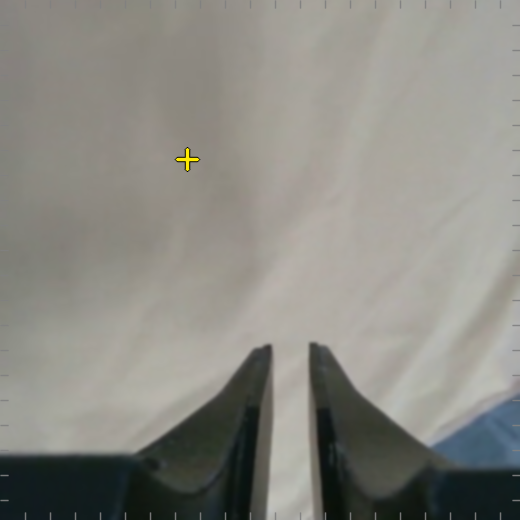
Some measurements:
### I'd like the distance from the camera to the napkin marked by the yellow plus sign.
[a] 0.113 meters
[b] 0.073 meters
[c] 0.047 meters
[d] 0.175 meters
d

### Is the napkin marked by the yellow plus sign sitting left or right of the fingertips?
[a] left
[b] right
a

